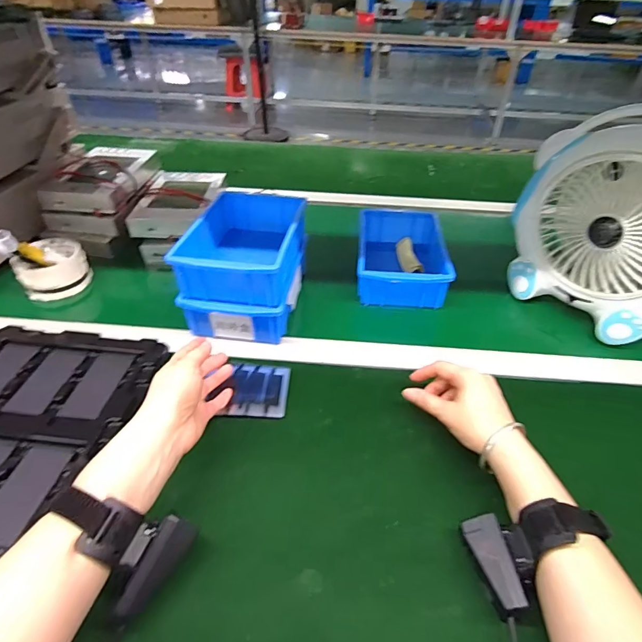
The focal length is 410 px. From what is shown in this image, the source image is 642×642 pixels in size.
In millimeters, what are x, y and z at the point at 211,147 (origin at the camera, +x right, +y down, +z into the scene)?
(-290, -466, 1096)

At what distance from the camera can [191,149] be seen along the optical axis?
3.586 ft

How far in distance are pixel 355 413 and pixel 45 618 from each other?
300 millimetres

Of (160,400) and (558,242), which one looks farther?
(558,242)

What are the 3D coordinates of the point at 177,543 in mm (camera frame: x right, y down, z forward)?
(-111, 172, 337)

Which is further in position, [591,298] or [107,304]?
[107,304]

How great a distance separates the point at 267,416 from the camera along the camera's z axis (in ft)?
1.532

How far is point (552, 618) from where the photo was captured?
309mm

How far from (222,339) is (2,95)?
0.527m

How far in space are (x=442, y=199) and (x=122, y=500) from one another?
0.868 m

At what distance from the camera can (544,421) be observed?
21.85 inches

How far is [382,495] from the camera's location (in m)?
0.412

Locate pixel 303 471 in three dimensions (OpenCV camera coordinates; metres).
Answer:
(-0.017, 0.152, 0.430)

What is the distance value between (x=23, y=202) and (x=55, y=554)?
60.5 centimetres

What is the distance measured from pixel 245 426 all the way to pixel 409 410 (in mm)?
182

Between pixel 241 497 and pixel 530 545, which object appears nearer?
pixel 530 545

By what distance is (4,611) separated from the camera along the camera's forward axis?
0.859 feet

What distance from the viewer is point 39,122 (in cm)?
70.6

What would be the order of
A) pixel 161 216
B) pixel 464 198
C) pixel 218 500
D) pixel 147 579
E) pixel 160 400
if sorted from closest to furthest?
pixel 147 579 → pixel 160 400 → pixel 218 500 → pixel 161 216 → pixel 464 198

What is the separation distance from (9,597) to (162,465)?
110mm

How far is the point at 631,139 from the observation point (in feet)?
1.549

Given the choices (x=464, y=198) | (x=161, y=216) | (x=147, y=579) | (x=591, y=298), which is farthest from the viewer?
(x=464, y=198)

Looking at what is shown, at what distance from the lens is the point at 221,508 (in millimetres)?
396
